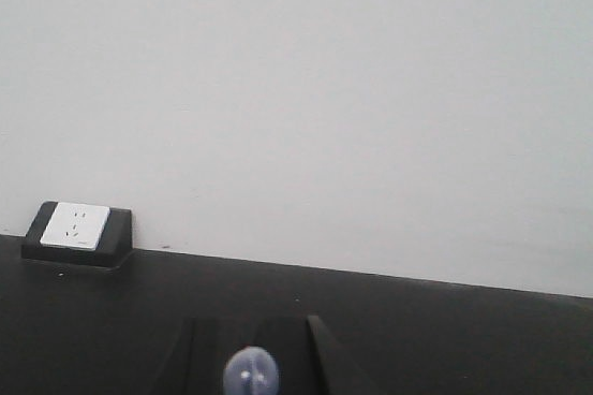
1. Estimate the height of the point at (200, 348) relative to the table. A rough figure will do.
Its height is 273 mm.
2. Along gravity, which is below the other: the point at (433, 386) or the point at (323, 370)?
The point at (433, 386) is lower.
